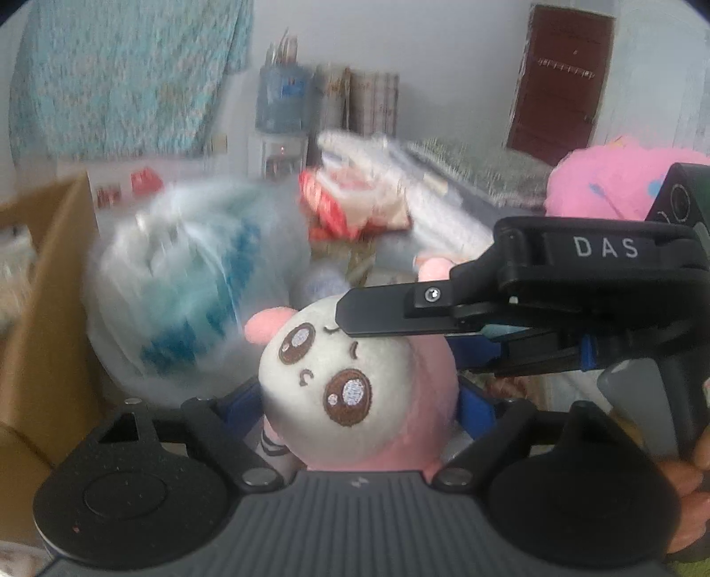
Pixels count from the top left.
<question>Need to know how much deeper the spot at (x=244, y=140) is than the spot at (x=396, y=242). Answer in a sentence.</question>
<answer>The depth gap between the spot at (x=396, y=242) and the farther spot at (x=244, y=140) is 45.5 in.</answer>
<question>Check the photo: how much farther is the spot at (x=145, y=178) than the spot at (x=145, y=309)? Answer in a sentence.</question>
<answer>The depth of the spot at (x=145, y=178) exceeds that of the spot at (x=145, y=309) by 46.6 in.</answer>
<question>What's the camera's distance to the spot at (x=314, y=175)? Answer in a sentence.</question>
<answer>The z-distance from the camera to the spot at (x=314, y=175) is 19.6 in.</answer>
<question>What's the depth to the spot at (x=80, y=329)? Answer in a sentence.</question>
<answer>The camera is separated from the spot at (x=80, y=329) by 7.1 in.</answer>
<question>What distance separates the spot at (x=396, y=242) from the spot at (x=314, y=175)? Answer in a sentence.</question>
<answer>The actual distance between the spot at (x=396, y=242) and the spot at (x=314, y=175) is close to 7.0 in.</answer>
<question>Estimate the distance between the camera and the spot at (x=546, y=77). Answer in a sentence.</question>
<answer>The z-distance from the camera to the spot at (x=546, y=77) is 73.7 in.</answer>
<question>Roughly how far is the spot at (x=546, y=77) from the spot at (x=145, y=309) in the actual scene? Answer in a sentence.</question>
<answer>The spot at (x=546, y=77) and the spot at (x=145, y=309) are 117.8 in apart.</answer>
